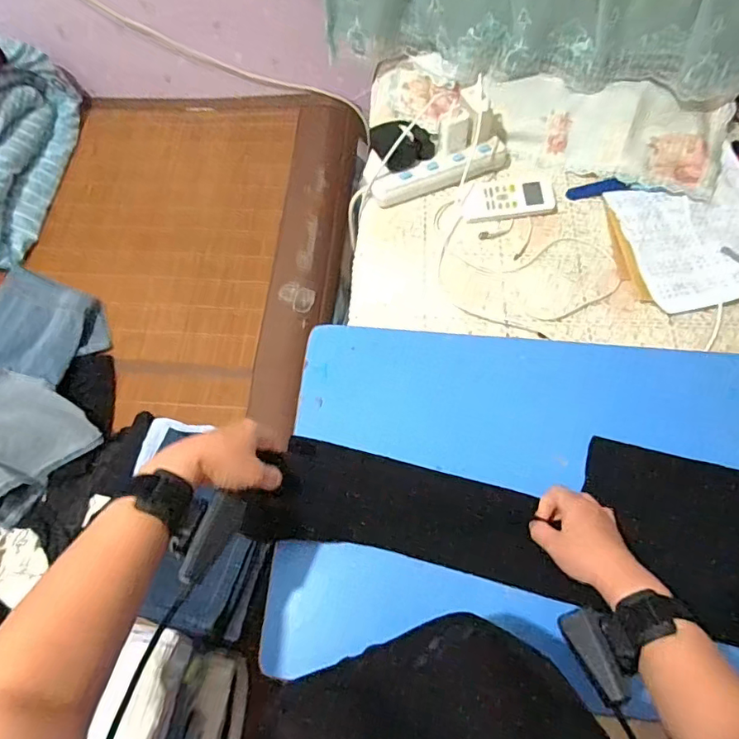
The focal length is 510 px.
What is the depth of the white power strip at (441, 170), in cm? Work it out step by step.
Opposite edges: (371, 195), (508, 151)
True size parallel to the image plane ≈ 21.2 cm
Apparent size = √((508 − 371)² + (195 − 151)²) = 144 px
Distance = focal length × true size ÷ apparent size = 510 × 21.2 ÷ 144 = 75.1 cm
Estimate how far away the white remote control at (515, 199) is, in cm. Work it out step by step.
Opposite edges: (463, 203), (555, 197)
True size parallel to the image plane ≈ 13.4 cm
Apparent size = √((555 − 463)² + (203 − 197)²) = 92 px
Distance = focal length × true size ÷ apparent size = 510 × 13.4 ÷ 92 = 74.3 cm
